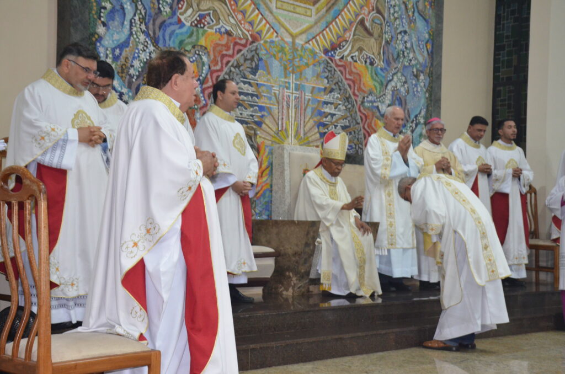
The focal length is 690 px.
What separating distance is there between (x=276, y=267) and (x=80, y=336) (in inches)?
158

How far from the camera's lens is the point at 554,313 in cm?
721

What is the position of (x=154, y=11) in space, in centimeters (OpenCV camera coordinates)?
(-127, -173, 684)

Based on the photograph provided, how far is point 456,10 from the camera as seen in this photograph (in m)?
9.95

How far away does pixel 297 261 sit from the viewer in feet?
21.2

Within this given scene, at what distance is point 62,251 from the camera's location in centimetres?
438

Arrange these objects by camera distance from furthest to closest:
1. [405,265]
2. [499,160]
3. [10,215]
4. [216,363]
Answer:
[499,160] → [405,265] → [10,215] → [216,363]

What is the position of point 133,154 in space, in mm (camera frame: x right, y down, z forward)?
(-672, -145, 3111)

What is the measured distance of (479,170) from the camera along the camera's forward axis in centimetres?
838

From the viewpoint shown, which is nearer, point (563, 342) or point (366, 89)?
point (563, 342)

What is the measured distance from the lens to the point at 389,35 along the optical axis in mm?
8953

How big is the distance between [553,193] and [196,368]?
498 cm

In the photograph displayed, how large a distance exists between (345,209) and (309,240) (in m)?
0.54

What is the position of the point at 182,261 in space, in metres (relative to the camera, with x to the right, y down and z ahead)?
(-0.45, 0.34, 3.12)

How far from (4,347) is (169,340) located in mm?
729

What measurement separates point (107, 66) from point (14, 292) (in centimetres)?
302

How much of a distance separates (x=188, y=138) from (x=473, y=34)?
7867 mm

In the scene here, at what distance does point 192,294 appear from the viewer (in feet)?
9.98

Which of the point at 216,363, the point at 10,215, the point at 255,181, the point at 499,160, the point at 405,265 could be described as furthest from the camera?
the point at 499,160

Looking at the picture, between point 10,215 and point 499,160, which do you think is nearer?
point 10,215

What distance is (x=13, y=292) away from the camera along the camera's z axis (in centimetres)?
258

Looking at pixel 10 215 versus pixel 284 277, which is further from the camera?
pixel 284 277

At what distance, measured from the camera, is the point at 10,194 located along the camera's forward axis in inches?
100
